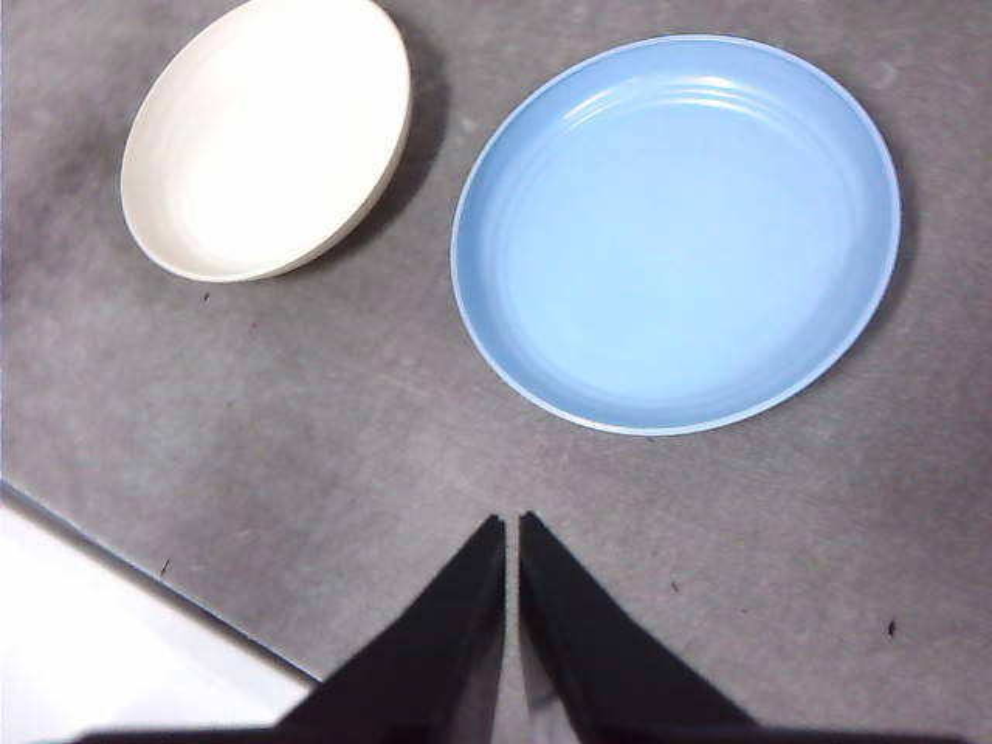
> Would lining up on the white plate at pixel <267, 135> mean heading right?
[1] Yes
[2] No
2
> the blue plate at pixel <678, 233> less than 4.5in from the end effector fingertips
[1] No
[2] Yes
1
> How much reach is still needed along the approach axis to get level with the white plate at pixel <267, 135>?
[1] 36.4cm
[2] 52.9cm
1
